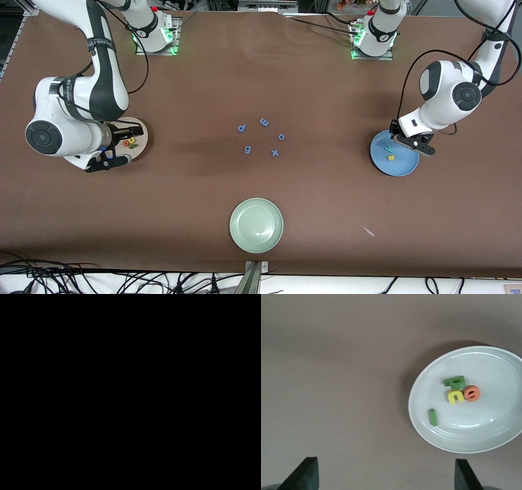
* **sideways move to the beige plate @ (x=511, y=432) (millimetres; count right as positive):** 191
* **jaw tips to the beige plate @ (x=511, y=432) forward along the gripper's pointing direction (millimetres):** 215
